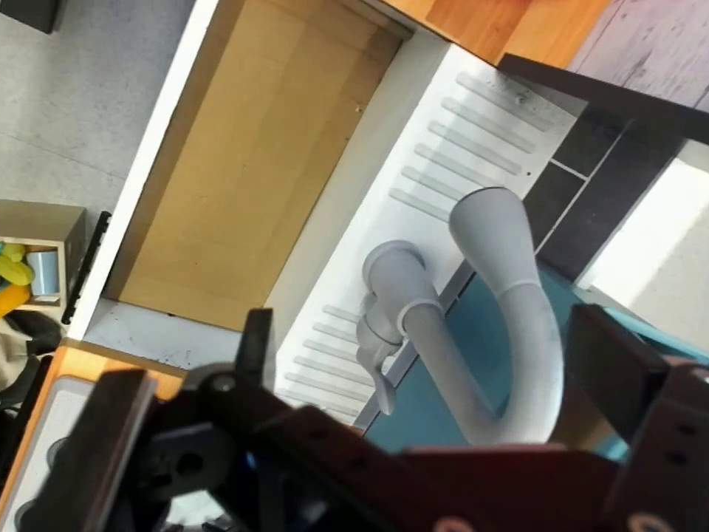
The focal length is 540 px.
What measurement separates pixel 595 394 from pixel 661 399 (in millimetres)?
45

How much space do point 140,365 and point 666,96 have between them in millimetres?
417

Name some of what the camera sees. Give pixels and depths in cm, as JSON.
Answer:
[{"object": "faucet", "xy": [442, 363], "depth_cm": 33.0}]

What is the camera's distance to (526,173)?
43.3 centimetres

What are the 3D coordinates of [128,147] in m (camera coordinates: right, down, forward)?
(-0.394, -0.206, 0.927)

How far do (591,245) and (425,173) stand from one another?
0.128m

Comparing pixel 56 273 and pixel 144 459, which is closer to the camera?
pixel 144 459

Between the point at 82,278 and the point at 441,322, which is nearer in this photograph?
the point at 441,322

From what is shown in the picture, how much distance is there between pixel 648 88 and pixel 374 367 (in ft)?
0.815

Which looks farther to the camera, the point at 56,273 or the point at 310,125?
the point at 56,273

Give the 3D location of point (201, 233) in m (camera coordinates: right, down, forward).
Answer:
(-0.143, -0.031, 0.499)

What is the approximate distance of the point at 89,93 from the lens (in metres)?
0.873

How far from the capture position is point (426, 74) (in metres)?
0.392

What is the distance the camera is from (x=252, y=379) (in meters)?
0.117

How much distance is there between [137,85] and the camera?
88.4cm

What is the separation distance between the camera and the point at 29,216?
0.886m

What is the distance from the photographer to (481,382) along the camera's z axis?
33.5cm

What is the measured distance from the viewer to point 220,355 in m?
0.514
